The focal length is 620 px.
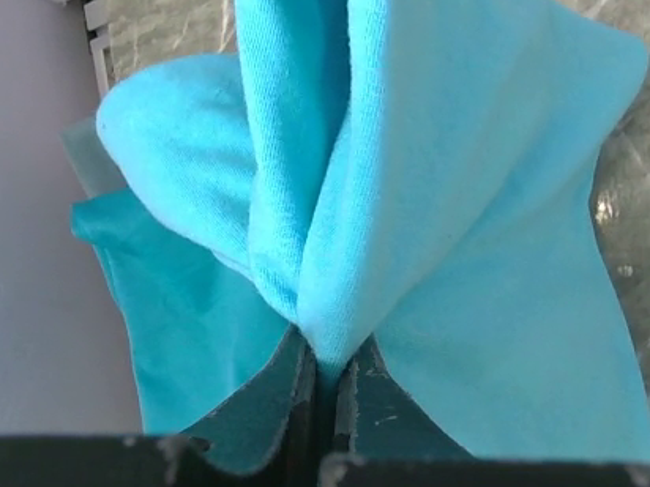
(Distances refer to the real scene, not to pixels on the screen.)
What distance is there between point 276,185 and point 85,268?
15.91 inches

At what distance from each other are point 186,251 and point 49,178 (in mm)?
183

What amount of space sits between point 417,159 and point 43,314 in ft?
1.27

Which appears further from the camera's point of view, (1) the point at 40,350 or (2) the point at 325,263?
(1) the point at 40,350

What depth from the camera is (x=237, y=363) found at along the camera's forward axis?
33.7 cm

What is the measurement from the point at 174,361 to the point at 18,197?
7.16 inches

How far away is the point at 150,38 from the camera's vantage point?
463mm

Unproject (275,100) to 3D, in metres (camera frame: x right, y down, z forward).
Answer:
(-0.009, -0.027, 0.119)

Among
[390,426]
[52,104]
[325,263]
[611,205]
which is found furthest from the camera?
[52,104]

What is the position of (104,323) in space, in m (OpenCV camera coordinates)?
(-0.171, 0.063, 0.490)

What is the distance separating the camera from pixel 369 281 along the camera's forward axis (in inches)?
4.50

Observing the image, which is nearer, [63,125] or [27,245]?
[27,245]

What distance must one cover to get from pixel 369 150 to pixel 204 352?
26.5cm

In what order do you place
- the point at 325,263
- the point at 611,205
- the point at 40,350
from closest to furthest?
the point at 325,263, the point at 611,205, the point at 40,350

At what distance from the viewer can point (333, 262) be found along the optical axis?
113 millimetres

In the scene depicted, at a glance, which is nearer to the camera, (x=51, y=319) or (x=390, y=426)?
(x=390, y=426)

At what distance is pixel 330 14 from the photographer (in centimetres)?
12.8

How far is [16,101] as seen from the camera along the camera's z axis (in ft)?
1.52

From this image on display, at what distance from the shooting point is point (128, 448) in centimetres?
3.4

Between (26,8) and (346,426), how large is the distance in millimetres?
507

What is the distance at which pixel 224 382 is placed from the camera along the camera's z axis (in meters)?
0.34

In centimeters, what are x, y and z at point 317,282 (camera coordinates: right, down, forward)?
(-0.1, 0.7, 11.4)

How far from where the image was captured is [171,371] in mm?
366
